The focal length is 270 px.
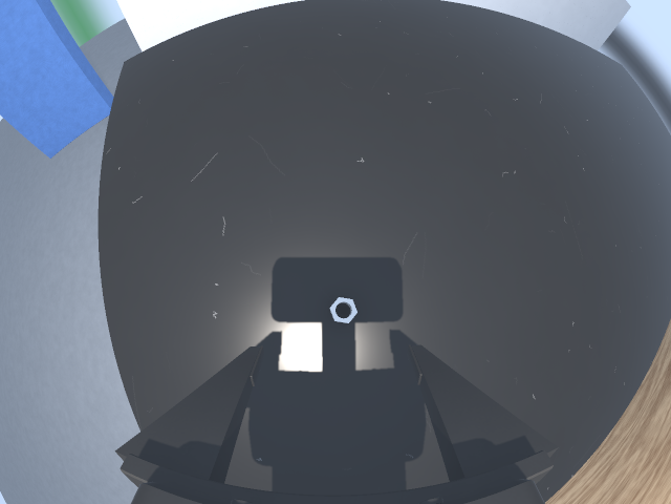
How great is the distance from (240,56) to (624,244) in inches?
18.03

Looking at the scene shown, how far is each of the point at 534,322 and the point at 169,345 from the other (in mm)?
240

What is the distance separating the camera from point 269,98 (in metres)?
0.184

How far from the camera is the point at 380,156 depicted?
172mm

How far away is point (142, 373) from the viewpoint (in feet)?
0.411

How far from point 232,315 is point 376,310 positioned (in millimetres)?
82

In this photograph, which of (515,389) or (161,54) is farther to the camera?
(161,54)

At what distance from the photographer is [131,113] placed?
179 millimetres

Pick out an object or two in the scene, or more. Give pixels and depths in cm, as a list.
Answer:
- nut (351, 310): 13.9 cm

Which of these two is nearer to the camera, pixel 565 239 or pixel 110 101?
pixel 565 239

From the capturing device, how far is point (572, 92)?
9.42 inches

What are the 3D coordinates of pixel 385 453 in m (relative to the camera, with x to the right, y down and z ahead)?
(0.029, 0.116, 0.122)

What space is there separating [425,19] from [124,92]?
378 millimetres

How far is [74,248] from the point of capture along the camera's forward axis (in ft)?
3.297

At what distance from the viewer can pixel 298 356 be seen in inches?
5.36

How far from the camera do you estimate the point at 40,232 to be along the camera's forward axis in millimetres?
1008

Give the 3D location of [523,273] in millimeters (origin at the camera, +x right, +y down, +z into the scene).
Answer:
(133, 15, 156)

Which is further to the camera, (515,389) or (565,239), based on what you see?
(565,239)
